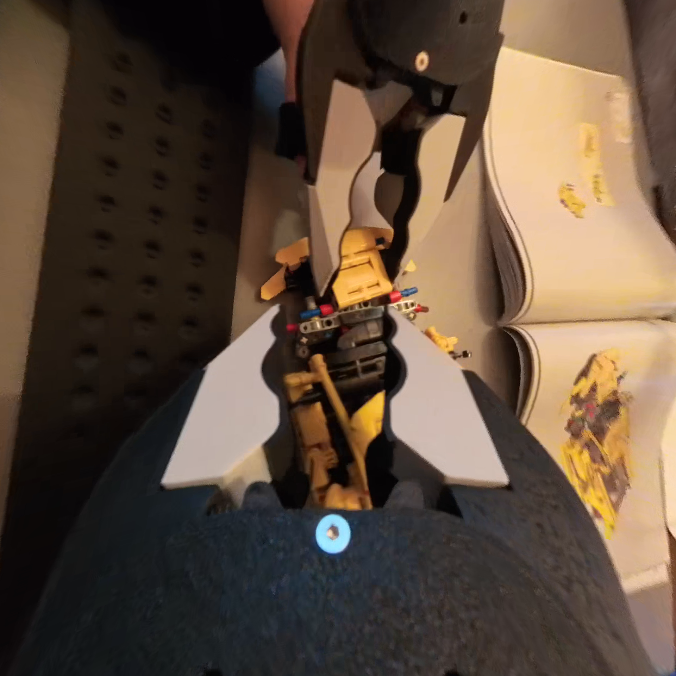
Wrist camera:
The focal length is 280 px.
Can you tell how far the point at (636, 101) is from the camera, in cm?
Around 31.6 cm.
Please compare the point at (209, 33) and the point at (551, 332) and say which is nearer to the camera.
The point at (209, 33) sits closer.
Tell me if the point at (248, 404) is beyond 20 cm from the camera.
No
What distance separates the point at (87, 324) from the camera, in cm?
About 15.8 cm from the camera.
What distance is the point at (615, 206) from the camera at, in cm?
It's 28.5 cm away.
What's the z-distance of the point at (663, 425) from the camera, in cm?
Depth: 28.7 cm.
